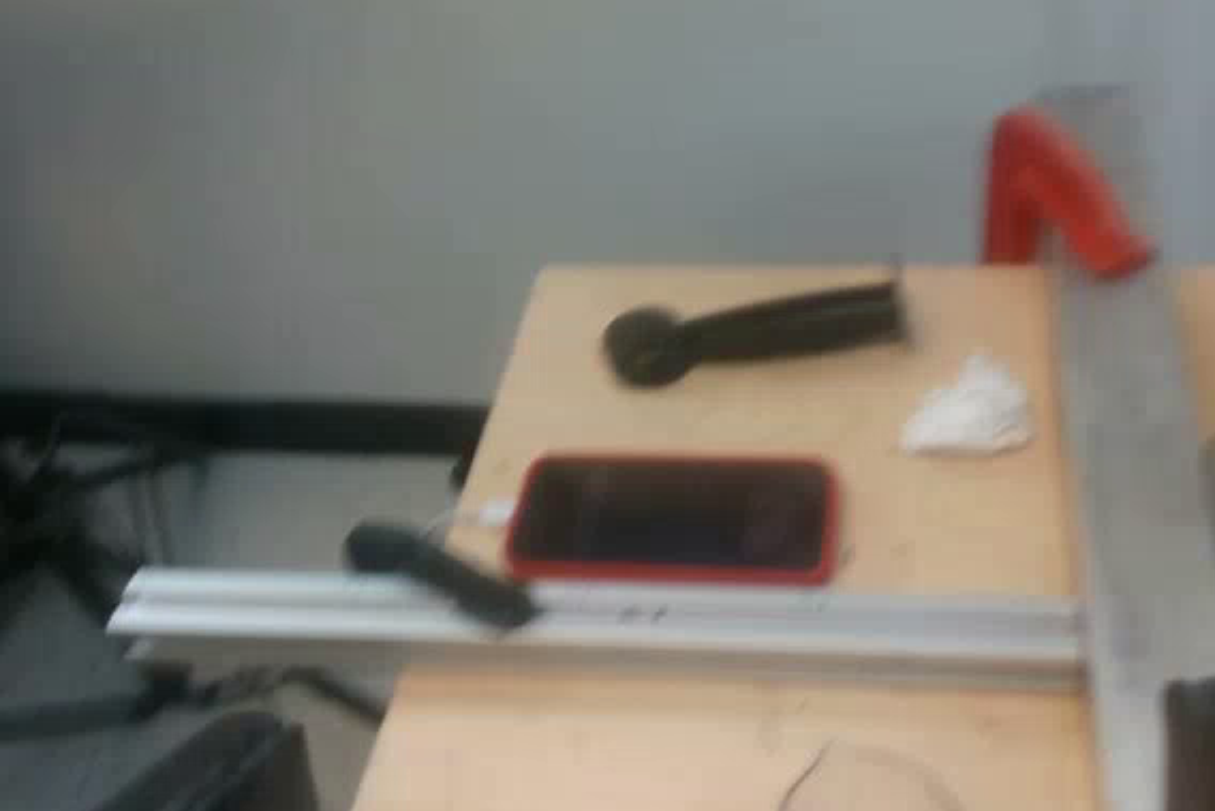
**Question:** Which direction, left or right, would you tug the crumpled white tissue to get it farther from the middle of the image?
**Answer:** right

**Question:** To set a cup down right next to the crumpled white tissue, which side of the image should it go on, left or right?
**Answer:** right

**Question:** Sweeping your eyes across this photo in one direction, from which side, right or left, should you start so that the red-cased phone is seen before the red clamp?
**Answer:** left

**Question:** If the camera swivels sideways, in which direction, right or left, is the red clamp lost before it is ever centred?
**Answer:** left

